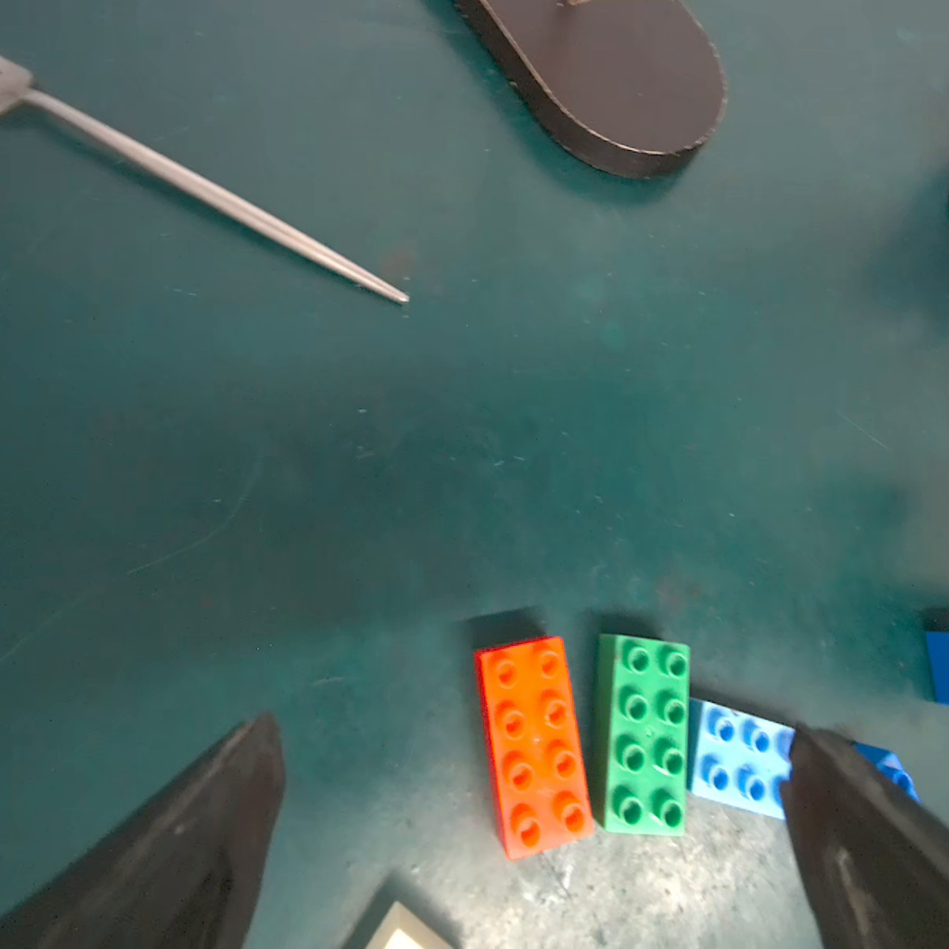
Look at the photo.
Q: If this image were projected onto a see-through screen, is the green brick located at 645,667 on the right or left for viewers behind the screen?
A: left
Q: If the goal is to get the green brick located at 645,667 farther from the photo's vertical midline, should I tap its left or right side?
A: left
